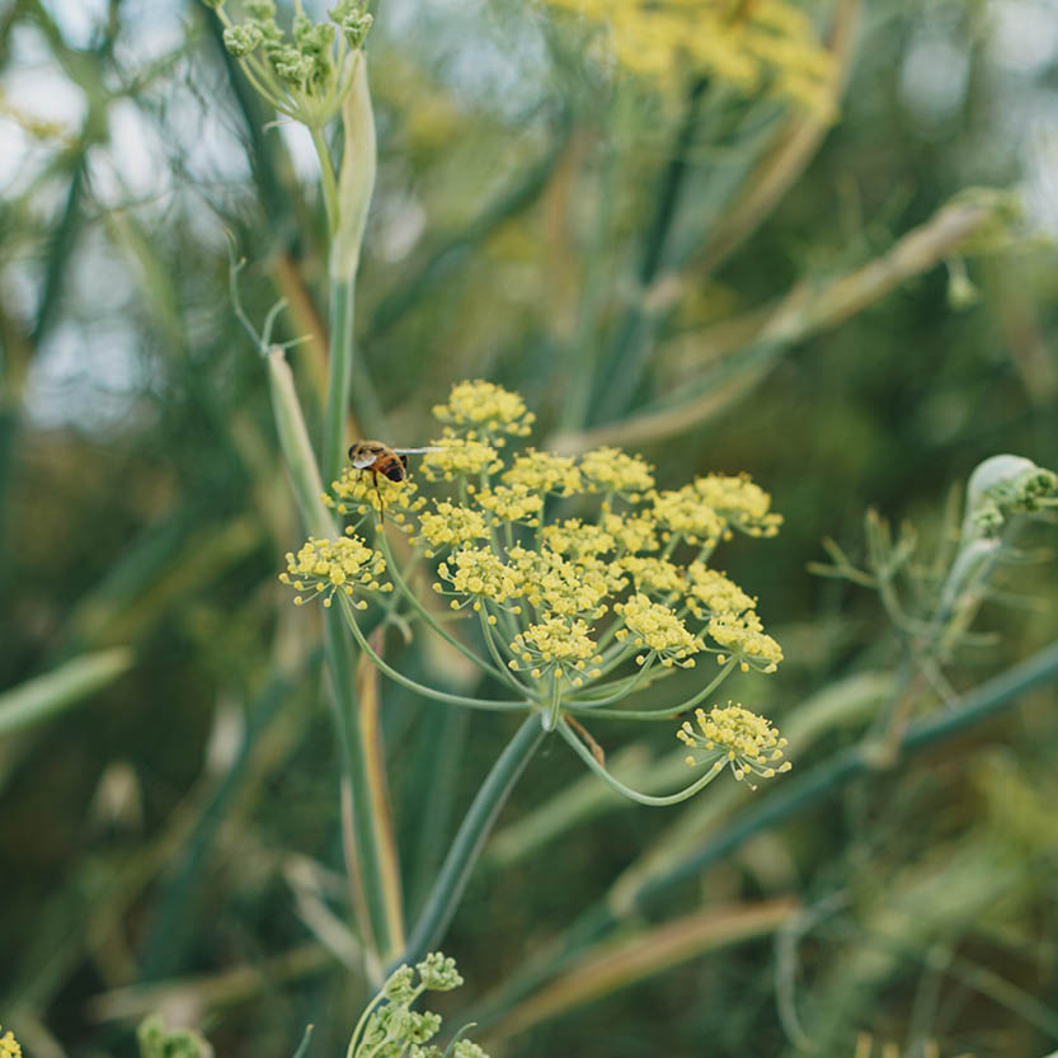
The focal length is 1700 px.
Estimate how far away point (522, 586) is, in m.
0.227
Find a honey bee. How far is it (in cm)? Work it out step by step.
Pixel: (382, 461)
Opposite edges: (349, 460), (438, 451)
Apparent size = √((438 - 349)² + (460 - 451)²) = 89 px
Actual size ≈ 1.2 cm
Depth = focal length × actual size / apparent size = 1700 × 1.2 / 89 = 22.9 cm
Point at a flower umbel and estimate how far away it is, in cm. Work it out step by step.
Pixel: (555, 575)
Opposite edges: (332, 494), (779, 662)
Apparent size = √((779 - 332)² + (662 - 494)²) = 478 px
Actual size ≈ 6.6 cm
Depth = focal length × actual size / apparent size = 1700 × 6.6 / 478 = 23.5 cm
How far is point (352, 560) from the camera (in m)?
0.222
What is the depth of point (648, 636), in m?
0.221
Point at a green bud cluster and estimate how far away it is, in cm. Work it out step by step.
Pixel: (405, 1021)
Opposite edges: (349, 1057), (456, 969)
Apparent size = √((456 - 349)² + (1057 - 969)²) = 139 px
Actual size ≈ 1.7 cm
Depth = focal length × actual size / apparent size = 1700 × 1.7 / 139 = 20.8 cm
